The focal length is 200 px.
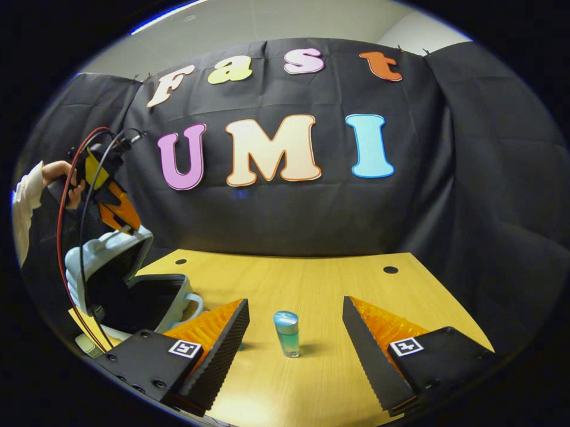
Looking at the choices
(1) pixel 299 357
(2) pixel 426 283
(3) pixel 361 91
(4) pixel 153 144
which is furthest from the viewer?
(4) pixel 153 144

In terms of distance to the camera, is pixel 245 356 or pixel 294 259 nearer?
pixel 245 356

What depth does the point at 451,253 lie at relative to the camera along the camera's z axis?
25.45 inches

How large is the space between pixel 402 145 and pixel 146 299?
3.704 ft

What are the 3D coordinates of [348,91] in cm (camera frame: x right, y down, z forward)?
(26.7, -61.1, 63.4)

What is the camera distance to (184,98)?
676 mm

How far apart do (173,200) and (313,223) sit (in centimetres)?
66.2

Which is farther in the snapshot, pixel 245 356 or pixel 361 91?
pixel 361 91

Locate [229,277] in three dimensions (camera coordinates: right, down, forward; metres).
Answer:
(-0.200, 0.257, 0.621)

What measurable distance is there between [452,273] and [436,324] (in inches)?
23.43

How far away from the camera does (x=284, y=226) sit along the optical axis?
75.9 centimetres

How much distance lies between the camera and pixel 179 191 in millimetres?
779

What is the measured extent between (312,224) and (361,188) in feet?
0.82

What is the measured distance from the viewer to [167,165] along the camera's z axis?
2.451 feet

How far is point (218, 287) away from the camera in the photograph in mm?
555

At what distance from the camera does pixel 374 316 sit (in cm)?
9.8

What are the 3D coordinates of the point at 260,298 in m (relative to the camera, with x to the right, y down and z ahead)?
(-0.075, 0.280, 0.500)

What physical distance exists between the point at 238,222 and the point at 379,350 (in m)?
0.76

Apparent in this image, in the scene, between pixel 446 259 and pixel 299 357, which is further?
pixel 446 259

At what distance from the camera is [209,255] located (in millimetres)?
816

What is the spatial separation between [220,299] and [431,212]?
921 millimetres

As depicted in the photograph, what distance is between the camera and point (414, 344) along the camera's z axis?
0.05 meters

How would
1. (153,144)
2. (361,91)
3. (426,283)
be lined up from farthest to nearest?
(153,144) > (361,91) > (426,283)
